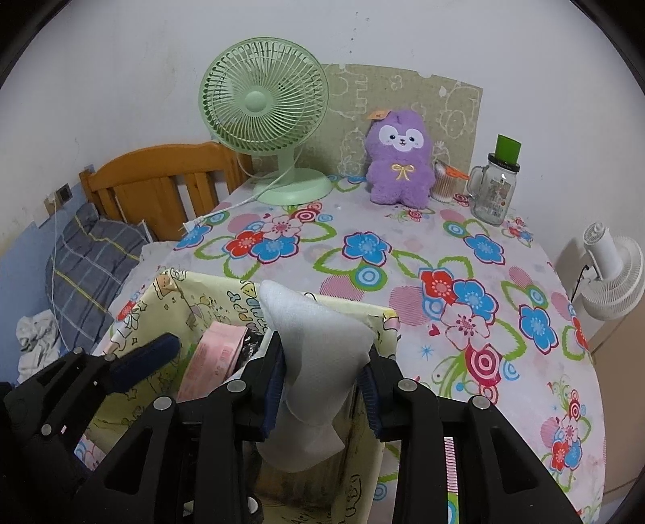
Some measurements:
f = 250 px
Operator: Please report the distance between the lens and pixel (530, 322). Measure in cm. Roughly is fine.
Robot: Approx. 25 centimeters
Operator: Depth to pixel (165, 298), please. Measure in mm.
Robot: Approx. 191 millimeters
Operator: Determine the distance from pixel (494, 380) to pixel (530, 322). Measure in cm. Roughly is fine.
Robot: Approx. 13 centimeters
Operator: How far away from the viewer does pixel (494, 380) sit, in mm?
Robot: Approx. 205 millimeters
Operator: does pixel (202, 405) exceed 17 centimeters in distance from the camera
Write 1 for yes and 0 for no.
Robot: 0
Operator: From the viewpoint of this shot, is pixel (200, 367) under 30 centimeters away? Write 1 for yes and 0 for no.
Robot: 1
